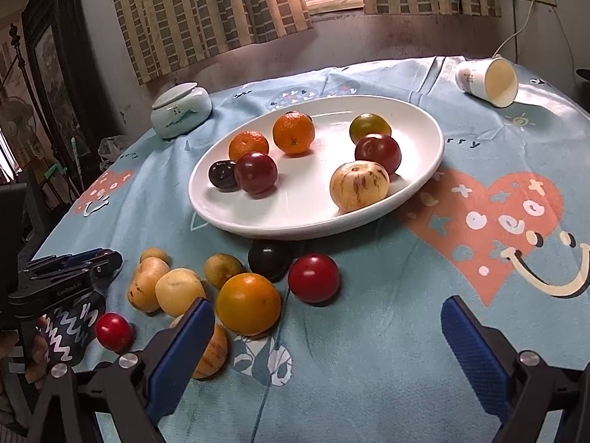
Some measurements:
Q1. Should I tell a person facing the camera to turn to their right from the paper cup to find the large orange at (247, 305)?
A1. Yes.

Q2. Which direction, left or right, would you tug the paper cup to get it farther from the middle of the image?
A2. Right.

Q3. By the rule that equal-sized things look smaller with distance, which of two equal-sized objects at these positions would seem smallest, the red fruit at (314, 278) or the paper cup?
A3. The paper cup.

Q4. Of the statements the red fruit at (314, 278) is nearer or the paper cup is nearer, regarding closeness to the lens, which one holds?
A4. The red fruit is nearer.

